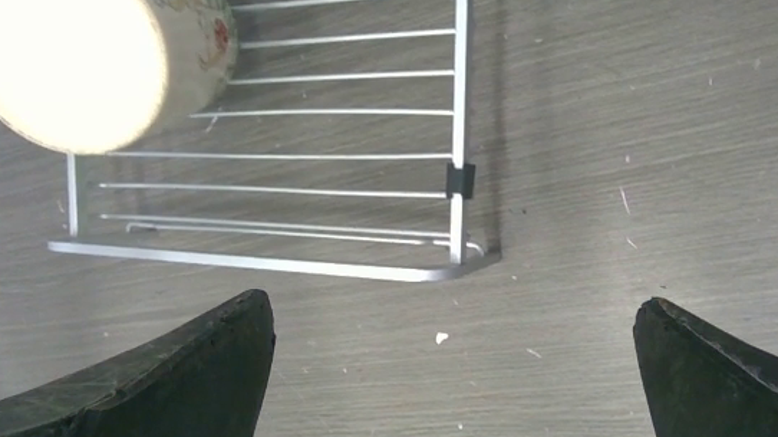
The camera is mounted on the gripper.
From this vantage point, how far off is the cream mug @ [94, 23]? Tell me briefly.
It's roughly 289 millimeters from the lens.

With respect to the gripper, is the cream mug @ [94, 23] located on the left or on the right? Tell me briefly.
Left!

